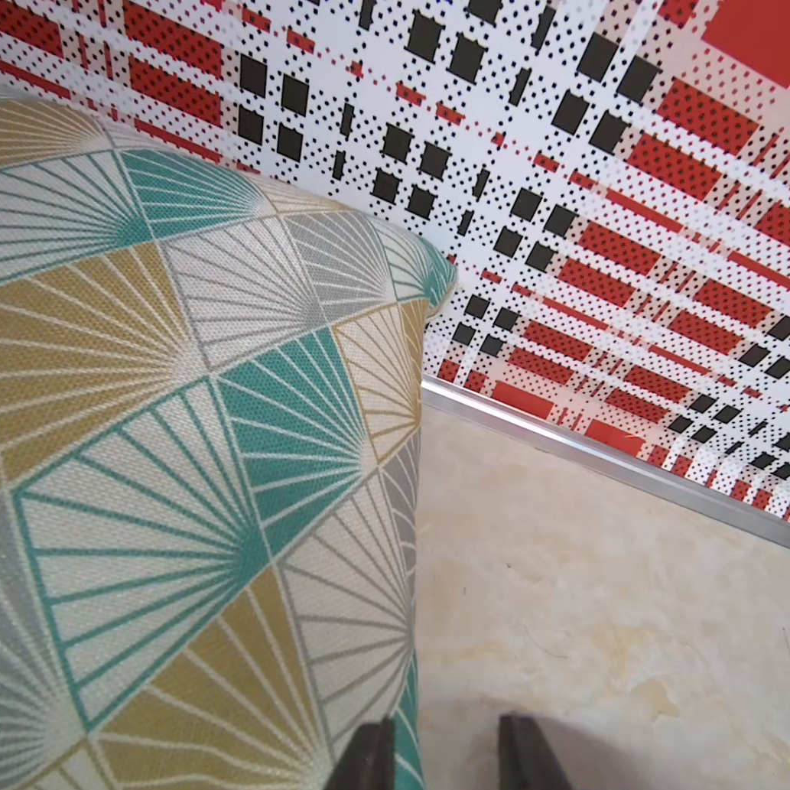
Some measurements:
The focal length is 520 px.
Question: With respect to the gripper, is the patterned pillow at (19,437) located on the left or on the right?
Answer: left

